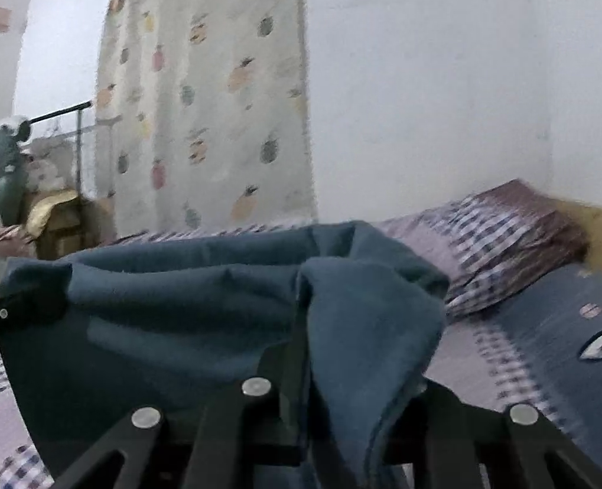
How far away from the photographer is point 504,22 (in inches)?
49.25

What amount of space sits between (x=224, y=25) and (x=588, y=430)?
6.500ft

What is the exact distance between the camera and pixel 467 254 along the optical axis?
1.033 meters

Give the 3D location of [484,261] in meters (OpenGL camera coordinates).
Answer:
(0.557, -0.057, -1.012)

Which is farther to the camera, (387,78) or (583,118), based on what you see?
(387,78)

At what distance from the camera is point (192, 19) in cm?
153.9

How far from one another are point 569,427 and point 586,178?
99.1 centimetres

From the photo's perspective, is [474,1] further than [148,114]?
No

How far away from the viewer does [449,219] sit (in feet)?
3.933

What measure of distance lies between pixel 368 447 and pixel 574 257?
1.259m

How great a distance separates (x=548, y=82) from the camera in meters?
1.234

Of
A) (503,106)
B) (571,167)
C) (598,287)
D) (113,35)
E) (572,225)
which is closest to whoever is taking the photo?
(598,287)

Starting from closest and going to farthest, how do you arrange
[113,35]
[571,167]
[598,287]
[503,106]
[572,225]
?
[598,287] → [572,225] → [571,167] → [503,106] → [113,35]

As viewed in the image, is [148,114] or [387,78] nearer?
[387,78]

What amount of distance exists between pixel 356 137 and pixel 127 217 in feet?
4.107

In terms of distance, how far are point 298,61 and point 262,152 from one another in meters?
0.446

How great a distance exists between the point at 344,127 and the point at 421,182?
406mm

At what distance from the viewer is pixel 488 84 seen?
52.55 inches

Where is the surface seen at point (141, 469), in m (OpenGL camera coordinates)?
(-0.032, -0.044, -0.057)

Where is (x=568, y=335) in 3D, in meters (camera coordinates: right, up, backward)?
(0.635, -0.233, -0.684)

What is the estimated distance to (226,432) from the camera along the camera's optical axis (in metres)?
0.069

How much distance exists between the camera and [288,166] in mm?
1590

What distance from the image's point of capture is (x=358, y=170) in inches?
60.22
